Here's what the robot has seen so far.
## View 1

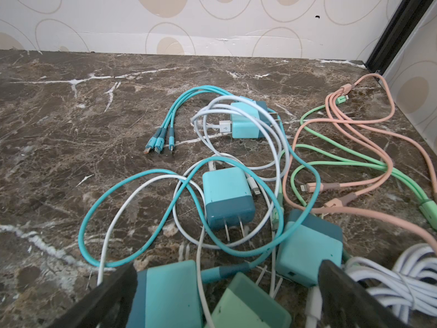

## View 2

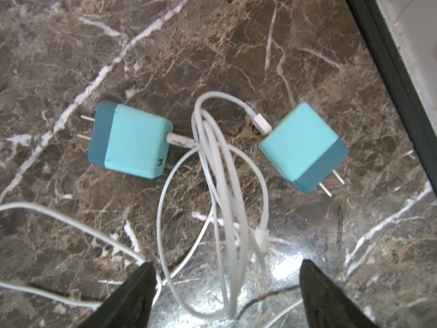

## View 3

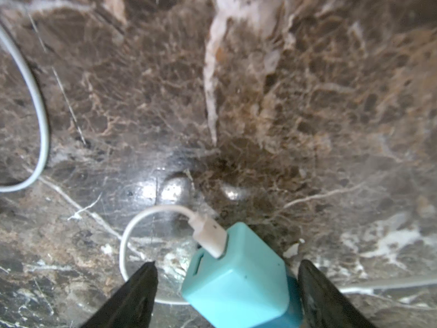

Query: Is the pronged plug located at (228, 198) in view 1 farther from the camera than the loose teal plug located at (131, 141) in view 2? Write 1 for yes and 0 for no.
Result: 1
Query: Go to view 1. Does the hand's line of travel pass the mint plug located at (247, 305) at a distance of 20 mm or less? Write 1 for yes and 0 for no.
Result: 0
